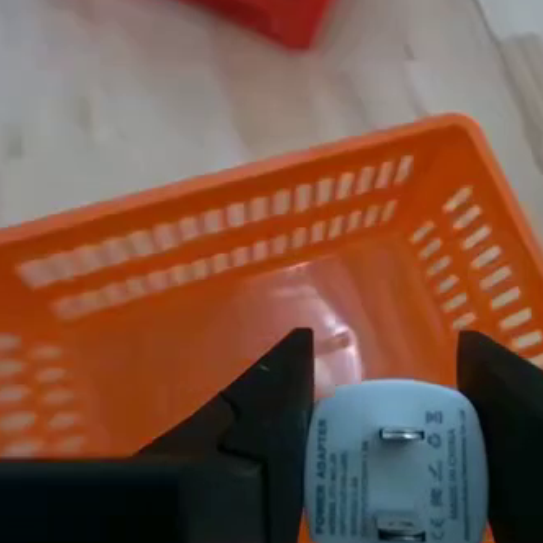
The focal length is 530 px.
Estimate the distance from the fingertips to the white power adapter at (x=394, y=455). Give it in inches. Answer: Something like 1.2 in.
